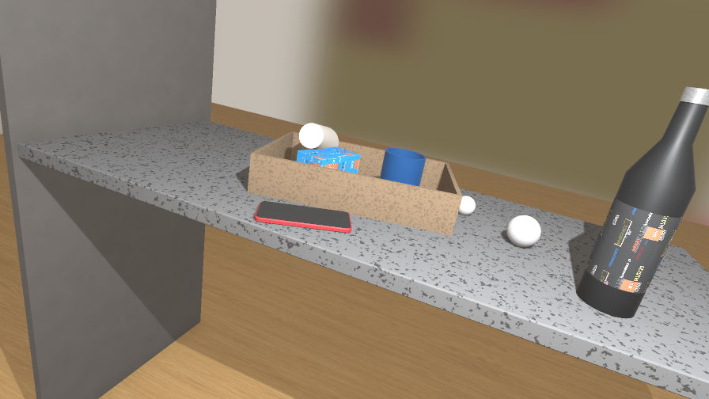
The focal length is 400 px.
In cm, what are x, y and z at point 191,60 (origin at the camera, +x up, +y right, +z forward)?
(39.2, -46.1, 111.8)

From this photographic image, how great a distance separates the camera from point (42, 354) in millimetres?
943

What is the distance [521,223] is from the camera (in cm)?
69.0

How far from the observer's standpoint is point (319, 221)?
0.645 m

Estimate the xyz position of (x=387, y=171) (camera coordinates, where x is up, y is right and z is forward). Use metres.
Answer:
(0.052, 0.060, 0.726)

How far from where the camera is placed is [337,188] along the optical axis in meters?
0.706

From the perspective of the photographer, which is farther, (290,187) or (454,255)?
(290,187)

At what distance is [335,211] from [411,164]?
161mm

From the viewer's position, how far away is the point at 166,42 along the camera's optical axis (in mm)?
1025

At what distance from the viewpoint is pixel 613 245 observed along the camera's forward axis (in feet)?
1.720

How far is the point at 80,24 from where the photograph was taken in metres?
0.817

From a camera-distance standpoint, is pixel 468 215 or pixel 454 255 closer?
pixel 454 255

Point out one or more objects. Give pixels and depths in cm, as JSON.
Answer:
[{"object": "ball", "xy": [467, 206], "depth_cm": 80.2}, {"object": "cup", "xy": [317, 137], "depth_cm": 77.7}, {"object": "phone", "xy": [303, 217], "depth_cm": 64.8}]

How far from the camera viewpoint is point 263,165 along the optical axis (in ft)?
2.330

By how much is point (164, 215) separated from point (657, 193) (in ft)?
3.862

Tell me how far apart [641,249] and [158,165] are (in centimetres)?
81.3

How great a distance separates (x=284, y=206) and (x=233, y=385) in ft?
2.868

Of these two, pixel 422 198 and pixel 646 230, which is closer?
pixel 646 230
